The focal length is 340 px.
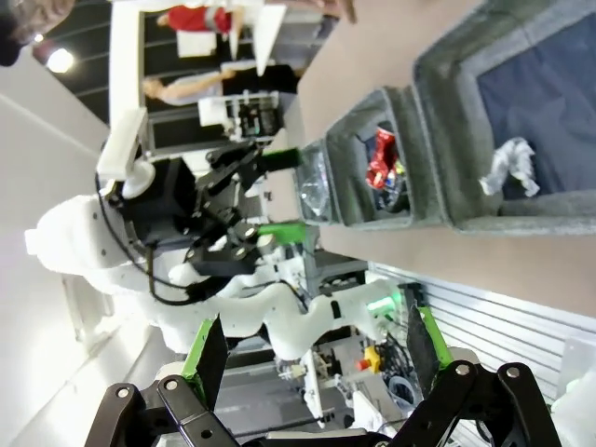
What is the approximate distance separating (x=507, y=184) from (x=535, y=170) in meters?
0.05

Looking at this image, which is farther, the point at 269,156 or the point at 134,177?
the point at 269,156

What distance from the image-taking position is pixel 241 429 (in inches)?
139.54

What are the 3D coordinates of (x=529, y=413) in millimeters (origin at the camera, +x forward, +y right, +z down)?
(68, 64, 50)

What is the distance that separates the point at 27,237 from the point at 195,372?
2547 mm

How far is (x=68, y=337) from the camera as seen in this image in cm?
214.5

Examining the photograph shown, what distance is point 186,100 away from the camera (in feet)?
10.23

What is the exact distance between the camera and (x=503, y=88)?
0.33 metres

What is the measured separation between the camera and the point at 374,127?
2.173 ft

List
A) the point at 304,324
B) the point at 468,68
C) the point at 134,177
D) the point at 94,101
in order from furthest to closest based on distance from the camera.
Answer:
the point at 94,101 → the point at 304,324 → the point at 468,68 → the point at 134,177

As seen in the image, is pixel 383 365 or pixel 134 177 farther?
pixel 383 365

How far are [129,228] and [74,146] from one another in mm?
3421

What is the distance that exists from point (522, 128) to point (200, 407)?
40.1 cm

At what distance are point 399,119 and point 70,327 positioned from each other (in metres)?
2.79

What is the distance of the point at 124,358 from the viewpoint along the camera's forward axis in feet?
10.28

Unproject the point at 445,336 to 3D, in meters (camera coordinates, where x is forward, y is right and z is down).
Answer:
(0.769, 0.373, 0.265)

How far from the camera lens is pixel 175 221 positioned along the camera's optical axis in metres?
0.30

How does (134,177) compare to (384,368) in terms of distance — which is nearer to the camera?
(134,177)

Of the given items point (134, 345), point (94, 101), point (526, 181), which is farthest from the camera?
point (94, 101)

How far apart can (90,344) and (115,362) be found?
0.50m

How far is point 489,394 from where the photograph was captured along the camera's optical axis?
0.283 feet

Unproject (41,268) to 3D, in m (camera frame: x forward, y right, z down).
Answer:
(1.991, -1.866, 0.278)

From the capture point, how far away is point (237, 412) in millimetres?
3874
